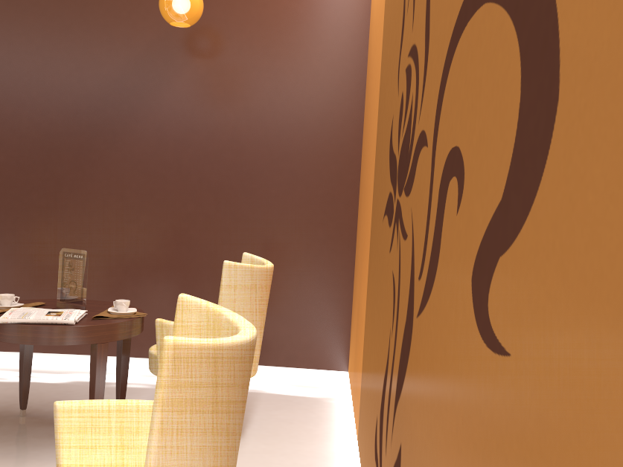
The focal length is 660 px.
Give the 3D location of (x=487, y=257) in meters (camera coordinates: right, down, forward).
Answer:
(0.25, 0.03, 0.96)

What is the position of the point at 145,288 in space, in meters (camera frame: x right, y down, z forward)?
(-1.26, 0.42, 5.00)

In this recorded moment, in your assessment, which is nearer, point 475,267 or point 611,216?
point 611,216

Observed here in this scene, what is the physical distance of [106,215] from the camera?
496cm

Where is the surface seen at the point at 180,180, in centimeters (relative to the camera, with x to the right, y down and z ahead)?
(-100, -40, 498)

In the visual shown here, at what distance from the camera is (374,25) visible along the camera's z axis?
14.0 feet

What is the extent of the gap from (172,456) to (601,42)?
1.23 meters

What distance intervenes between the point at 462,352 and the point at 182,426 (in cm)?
69

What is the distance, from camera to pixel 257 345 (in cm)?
370

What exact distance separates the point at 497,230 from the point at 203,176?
4229 millimetres

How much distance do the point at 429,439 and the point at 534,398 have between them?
67cm

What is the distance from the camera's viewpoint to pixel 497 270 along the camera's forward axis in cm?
90

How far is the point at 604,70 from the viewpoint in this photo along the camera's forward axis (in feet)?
1.91

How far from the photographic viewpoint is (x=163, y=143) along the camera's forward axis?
4961 mm

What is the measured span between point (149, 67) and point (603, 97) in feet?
15.5

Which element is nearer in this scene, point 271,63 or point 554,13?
point 554,13

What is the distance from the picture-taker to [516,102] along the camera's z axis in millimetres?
855

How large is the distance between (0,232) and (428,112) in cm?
418

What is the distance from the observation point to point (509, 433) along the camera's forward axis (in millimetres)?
806

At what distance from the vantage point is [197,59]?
16.2 feet

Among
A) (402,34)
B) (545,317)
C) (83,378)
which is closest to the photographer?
(545,317)

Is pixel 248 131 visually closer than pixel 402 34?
No

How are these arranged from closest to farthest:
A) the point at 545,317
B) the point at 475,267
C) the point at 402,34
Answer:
1. the point at 545,317
2. the point at 475,267
3. the point at 402,34
